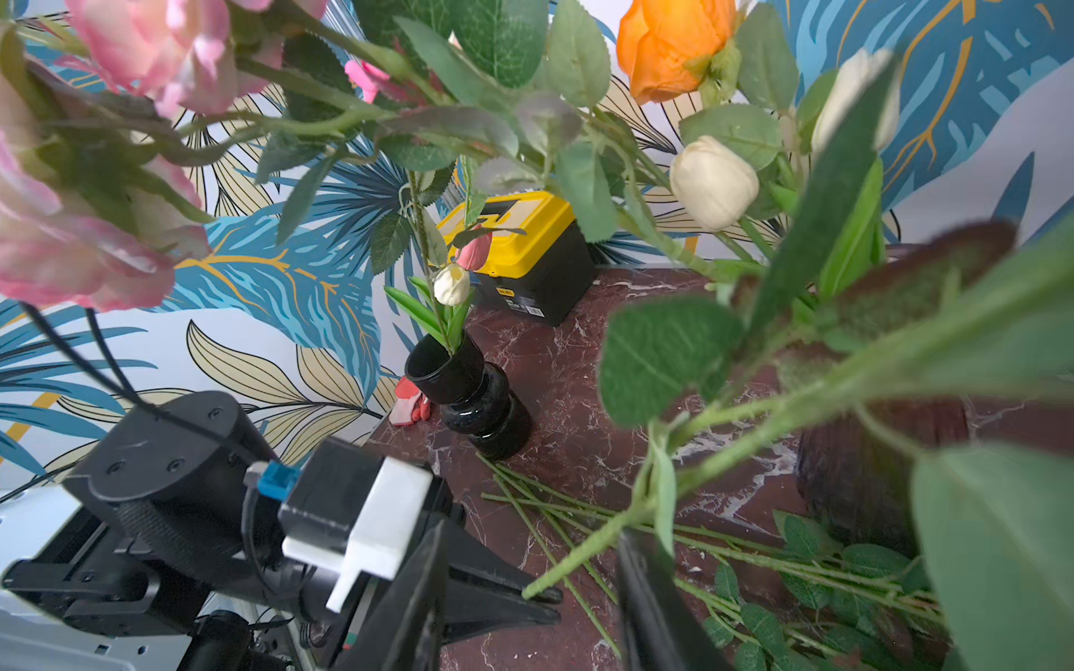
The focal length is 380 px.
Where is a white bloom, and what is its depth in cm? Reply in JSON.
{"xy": [714, 180], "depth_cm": 19.1}
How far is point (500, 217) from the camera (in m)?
0.685
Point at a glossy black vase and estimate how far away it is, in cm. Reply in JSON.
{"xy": [464, 383], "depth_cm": 47.0}
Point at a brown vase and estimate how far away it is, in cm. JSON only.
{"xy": [852, 492], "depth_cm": 29.3}
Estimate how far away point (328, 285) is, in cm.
75.1
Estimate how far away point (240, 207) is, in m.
0.640
